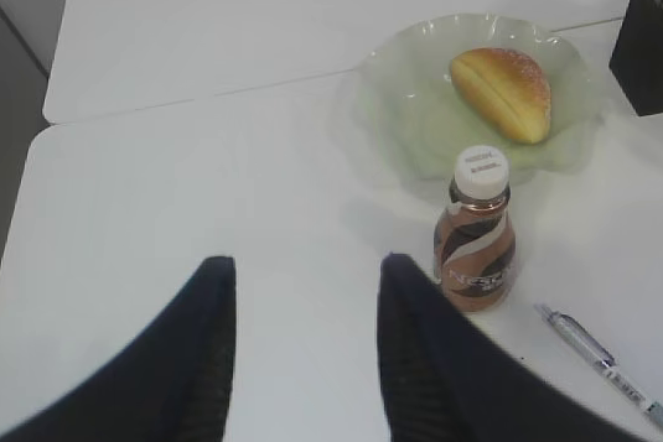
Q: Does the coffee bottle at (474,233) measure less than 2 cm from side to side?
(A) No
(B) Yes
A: A
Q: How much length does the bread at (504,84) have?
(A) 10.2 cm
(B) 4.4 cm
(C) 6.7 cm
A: A
